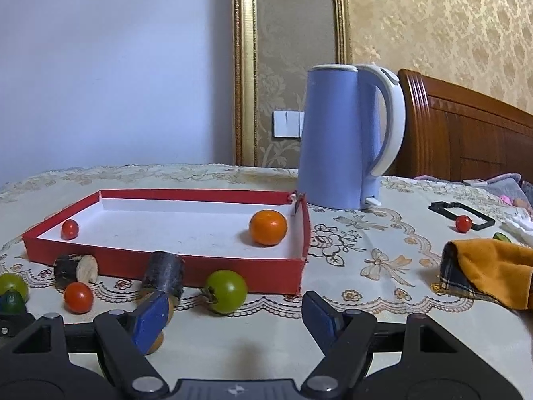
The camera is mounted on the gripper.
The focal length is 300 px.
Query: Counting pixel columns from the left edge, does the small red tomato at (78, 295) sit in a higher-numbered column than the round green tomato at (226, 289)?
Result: no
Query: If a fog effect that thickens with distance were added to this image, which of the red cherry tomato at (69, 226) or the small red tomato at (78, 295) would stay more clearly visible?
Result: the small red tomato
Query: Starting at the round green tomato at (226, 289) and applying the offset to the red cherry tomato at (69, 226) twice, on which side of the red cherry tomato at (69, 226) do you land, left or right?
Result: left
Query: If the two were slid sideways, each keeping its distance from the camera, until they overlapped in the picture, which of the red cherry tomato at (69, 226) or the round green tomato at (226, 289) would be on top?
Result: the round green tomato
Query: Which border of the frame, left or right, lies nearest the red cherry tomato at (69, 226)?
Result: left
